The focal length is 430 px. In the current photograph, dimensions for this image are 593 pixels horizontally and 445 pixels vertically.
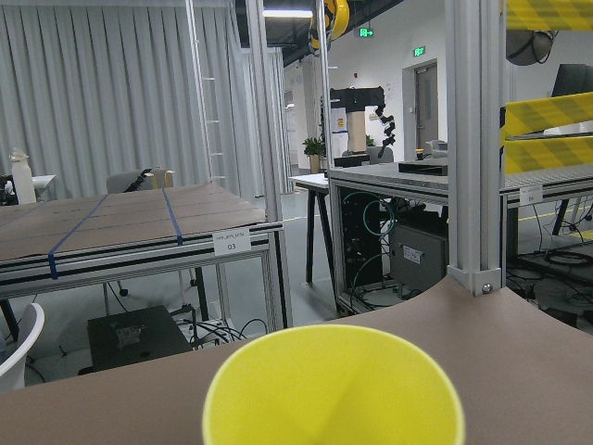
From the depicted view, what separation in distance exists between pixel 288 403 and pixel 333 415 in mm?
22

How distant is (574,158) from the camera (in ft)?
4.17

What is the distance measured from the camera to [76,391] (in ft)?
0.98

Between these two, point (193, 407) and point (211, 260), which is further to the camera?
point (211, 260)

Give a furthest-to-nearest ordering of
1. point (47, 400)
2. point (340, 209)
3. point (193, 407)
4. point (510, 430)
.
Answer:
point (340, 209), point (47, 400), point (193, 407), point (510, 430)

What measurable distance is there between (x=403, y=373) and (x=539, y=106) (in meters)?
1.26

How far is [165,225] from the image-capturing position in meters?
1.03

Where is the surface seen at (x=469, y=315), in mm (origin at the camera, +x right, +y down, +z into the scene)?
(138, 73, 343)

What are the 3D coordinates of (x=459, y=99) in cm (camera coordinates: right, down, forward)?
(13.1, -10.1, 34.7)

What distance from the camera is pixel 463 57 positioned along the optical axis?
0.34m

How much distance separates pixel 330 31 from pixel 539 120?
1281mm

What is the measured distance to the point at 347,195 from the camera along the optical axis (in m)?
2.30

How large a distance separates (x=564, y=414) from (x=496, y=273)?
0.521ft

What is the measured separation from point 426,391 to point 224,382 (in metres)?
0.08

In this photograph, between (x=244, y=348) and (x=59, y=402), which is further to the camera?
(x=59, y=402)

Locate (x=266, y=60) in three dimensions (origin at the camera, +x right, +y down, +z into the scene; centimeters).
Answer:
(-6.3, -34.4, 90.4)

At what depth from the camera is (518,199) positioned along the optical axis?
1193 millimetres

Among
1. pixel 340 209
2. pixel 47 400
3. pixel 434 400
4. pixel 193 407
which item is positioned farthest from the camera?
pixel 340 209

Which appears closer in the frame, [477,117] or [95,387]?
[95,387]

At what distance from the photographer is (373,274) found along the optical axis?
2.49 metres

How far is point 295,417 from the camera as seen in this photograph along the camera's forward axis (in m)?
0.19

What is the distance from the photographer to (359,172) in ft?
6.49

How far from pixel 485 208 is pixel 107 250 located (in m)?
0.74
